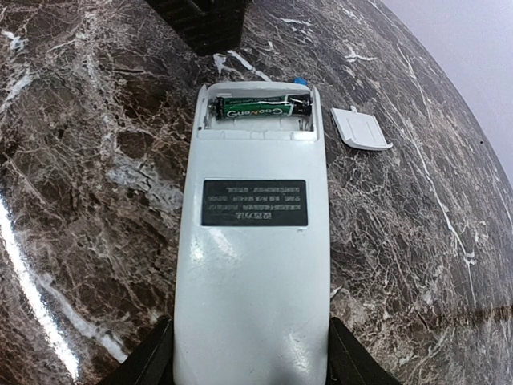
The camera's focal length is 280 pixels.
Need to know how long the black label is before moving on. A rough figure will do.
Roughly 0.04 m.
What's the camera depth reading for the black label? A rough figure will do.
I'd estimate 0.10 m.
I'm wondering whether the black label is less wide than 0.038 m. Write 1 for yes and 0 for no.
1
